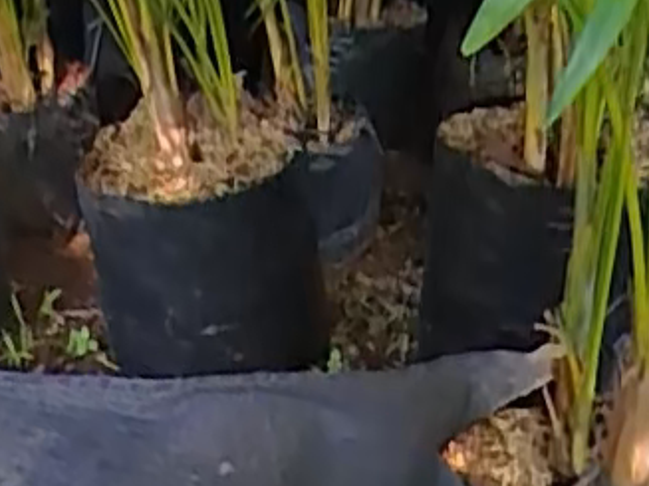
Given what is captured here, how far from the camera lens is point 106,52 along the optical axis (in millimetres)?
1558

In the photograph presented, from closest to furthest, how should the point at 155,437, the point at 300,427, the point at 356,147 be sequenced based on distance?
the point at 300,427, the point at 155,437, the point at 356,147

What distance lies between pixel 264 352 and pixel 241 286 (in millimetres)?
81

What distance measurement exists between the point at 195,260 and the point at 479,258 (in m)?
0.213

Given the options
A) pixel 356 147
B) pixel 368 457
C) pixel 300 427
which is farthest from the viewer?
pixel 356 147

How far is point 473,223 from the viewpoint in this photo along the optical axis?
0.798 metres

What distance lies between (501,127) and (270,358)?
264mm

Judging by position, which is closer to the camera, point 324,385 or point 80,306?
point 324,385

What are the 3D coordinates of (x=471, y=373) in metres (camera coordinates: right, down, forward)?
(0.094, 0.084, 0.720)

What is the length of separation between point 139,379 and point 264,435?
16.9 centimetres

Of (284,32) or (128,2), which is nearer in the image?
(128,2)

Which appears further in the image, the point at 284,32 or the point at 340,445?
the point at 284,32

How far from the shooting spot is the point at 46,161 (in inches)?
52.40

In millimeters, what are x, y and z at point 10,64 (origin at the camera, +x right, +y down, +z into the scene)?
(-398, -227, 1371)

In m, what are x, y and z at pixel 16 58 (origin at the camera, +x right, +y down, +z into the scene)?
(-0.386, -0.232, 1.357)

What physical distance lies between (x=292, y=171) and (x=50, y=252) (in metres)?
0.543

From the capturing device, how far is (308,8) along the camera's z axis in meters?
1.307

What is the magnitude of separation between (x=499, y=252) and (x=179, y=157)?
27.4cm

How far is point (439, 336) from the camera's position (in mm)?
814

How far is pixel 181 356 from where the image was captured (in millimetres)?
895

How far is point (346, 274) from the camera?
1.279m

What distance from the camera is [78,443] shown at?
2.793 ft

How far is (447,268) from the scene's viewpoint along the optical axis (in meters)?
0.840
